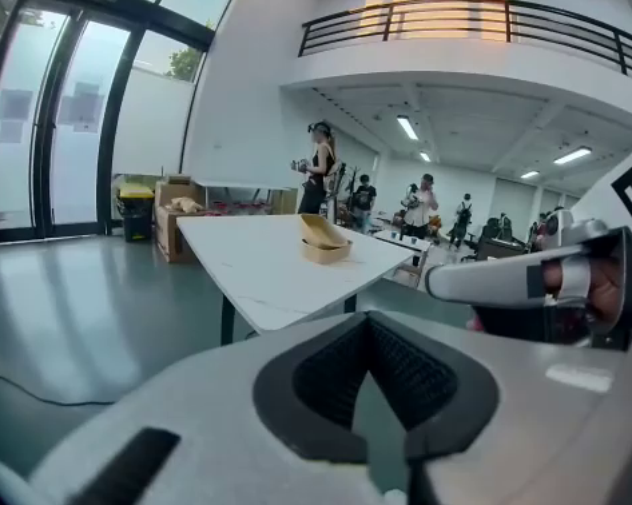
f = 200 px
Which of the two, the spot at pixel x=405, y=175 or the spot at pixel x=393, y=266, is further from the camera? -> The spot at pixel x=405, y=175.
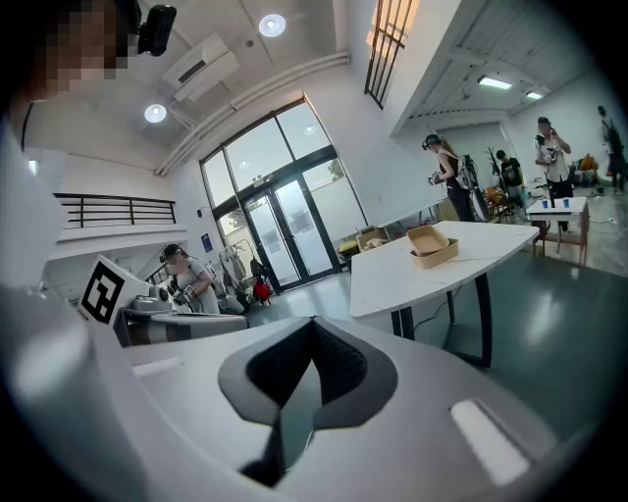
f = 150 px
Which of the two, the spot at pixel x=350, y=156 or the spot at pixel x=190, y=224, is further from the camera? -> The spot at pixel x=190, y=224.
